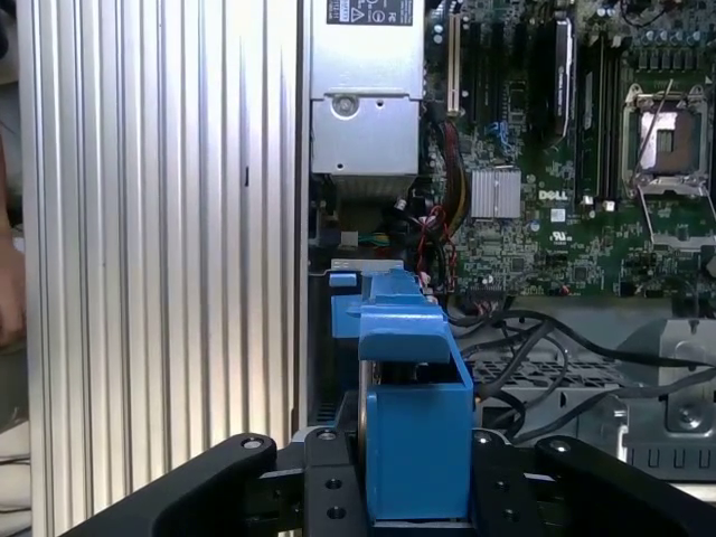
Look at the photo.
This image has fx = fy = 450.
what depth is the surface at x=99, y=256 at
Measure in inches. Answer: Approximately 16.3 inches.
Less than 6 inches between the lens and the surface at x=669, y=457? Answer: no
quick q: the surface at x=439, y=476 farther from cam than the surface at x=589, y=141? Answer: no
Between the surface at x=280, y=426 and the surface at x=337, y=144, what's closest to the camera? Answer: That would be the surface at x=337, y=144.
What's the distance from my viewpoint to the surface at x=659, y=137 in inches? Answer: 15.8 inches, roughly.
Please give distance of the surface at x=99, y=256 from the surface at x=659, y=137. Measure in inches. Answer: Approximately 20.9 inches.
